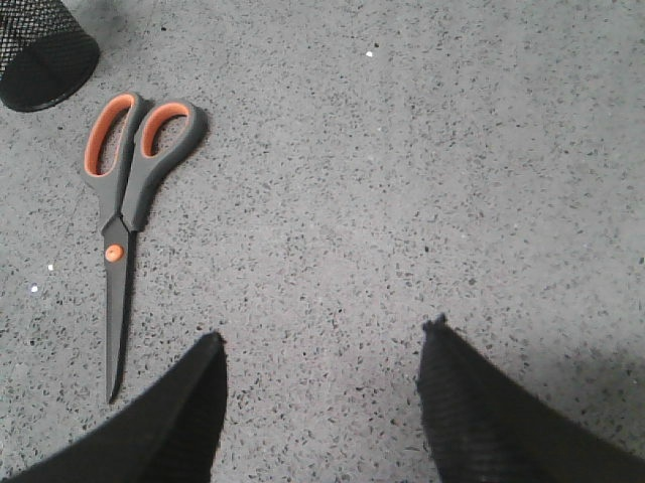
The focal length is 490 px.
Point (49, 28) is 4.0 cm above the counter.
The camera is 22.8 cm above the counter.
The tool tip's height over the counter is 11.3 cm.
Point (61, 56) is 2.1 cm above the counter.
